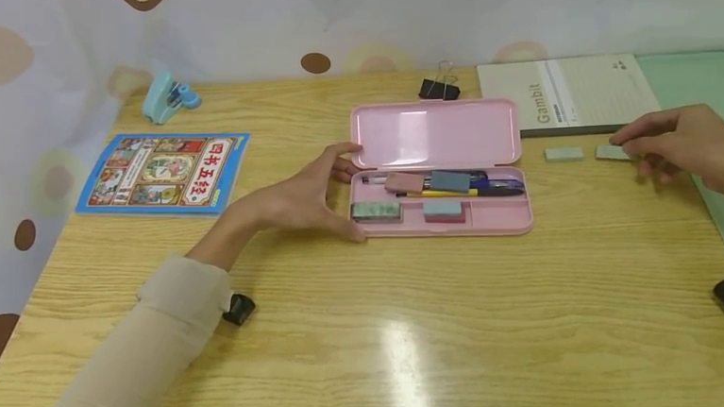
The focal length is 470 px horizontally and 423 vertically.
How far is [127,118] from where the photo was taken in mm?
695

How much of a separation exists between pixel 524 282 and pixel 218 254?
11.92 inches

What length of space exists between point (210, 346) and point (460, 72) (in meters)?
0.493

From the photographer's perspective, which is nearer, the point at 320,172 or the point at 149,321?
the point at 149,321

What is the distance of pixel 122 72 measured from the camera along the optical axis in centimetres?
67.4

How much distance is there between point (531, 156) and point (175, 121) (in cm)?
49.7

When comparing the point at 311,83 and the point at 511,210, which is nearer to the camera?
the point at 511,210

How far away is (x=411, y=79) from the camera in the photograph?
26.33 inches

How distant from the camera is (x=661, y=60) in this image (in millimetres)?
617

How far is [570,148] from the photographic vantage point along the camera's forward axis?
55.6 cm

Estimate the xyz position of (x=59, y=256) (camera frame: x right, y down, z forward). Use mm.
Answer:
(-373, 71, 584)

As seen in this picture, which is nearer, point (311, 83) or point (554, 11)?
point (554, 11)

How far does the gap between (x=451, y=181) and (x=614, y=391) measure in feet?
0.861

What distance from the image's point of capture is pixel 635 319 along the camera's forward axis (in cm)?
45.3

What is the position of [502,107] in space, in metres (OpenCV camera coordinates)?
(0.168, -0.126, 0.547)

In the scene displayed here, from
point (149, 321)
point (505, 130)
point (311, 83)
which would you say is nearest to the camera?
point (149, 321)

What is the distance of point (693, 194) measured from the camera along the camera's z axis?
51.1 cm

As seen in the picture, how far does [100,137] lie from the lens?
68.4cm

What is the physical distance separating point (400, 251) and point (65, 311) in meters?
0.386

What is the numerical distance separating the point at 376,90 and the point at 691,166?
39.1 cm

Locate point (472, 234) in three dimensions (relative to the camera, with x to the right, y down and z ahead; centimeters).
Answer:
(12.0, 3.7, 51.9)

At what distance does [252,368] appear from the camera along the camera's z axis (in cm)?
48.5

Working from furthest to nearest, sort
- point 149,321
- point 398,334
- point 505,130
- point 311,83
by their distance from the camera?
point 311,83 > point 505,130 > point 398,334 > point 149,321
